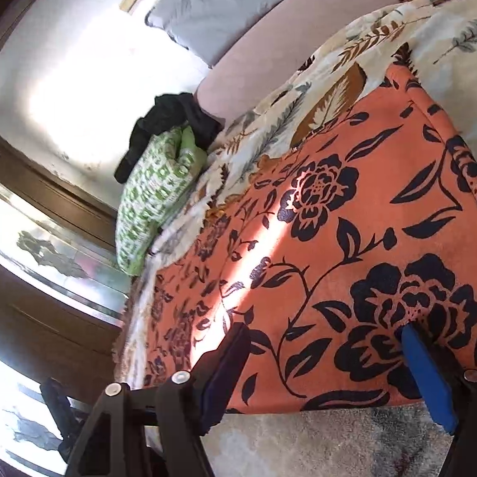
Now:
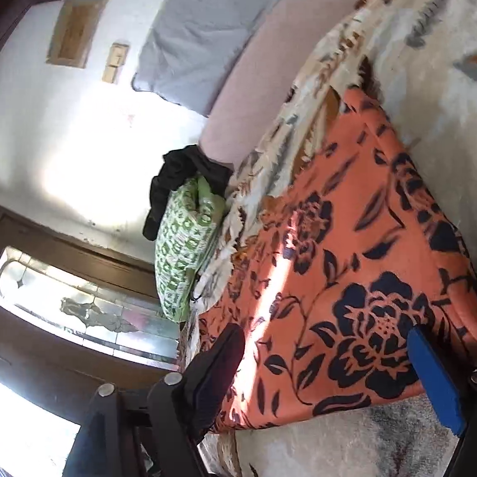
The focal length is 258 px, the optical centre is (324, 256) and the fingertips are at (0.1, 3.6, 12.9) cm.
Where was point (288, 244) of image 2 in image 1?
[288, 206]
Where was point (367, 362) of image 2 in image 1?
[392, 355]
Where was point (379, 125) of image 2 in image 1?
[430, 105]
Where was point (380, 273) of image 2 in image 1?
[421, 255]
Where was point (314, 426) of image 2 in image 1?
[290, 421]
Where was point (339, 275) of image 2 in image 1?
[363, 250]
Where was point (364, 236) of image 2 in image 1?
[405, 211]
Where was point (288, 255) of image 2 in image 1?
[285, 217]
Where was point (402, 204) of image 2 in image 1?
[460, 185]
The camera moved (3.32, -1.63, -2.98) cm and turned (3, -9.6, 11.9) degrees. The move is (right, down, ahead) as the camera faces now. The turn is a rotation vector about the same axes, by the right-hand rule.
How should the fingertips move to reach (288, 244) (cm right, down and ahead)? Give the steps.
Match in image 1: (288, 206)
Lens distortion: small
Corrected for the turn = (288, 206) rotated by (-3, 9.6, -11.9) degrees = (323, 224)
Shift in x = 323 - 288 = 35 px
Pixels from centre = 323 - 324 = -1 px
Depth = (focal length · move right - pixels from centre · move ahead) / shift = (258 · 3.32 - (-1) · (-2.98)) / 35 = (856.56 - 2.98) / 35 = 853.58 / 35 = 24.4 cm
Right of the camera = (x - centre x) · depth / focal length = (288 - 324) · 24.4 / 258 = -3.4 cm
Down from the camera = (y - centre y) · depth / focal length = (244 - 256) · 24.4 / 258 = -1.1 cm
From the fingertips = (right, down, depth) - fingertips = (-3.4, -1.1, 24.4) - (0.1, 3.6, 12.9) = (-3.5, -4.7, 11.5) cm
Is that point where the fingertips would close? no
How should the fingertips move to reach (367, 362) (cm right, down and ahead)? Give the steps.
Match in image 1: (392, 355)
Lens distortion: small
Corrected for the turn = (392, 355) rotated by (-3, 9.6, -11.9) degrees = (465, 356)
Shift in x = 465 - 367 = 98 px
Pixels from centre = 465 - 324 = 141 px
Depth = (focal length · move right - pixels from centre · move ahead) / shift = (258 · 3.32 - 141 · (-2.98)) / 98 = (856.56 - (-420.18)) / 98 = 1276.74 / 98 = 13.0 cm
Right of the camera ≈ 2.4 cm
Down from the camera ≈ 5.8 cm
From the fingertips = (right, down, depth) - fingertips = (2.4, 5.8, 13.0) - (0.1, 3.6, 12.9) = (2.3, 2.2, 0.1) cm
Is that point where the fingertips would close? no
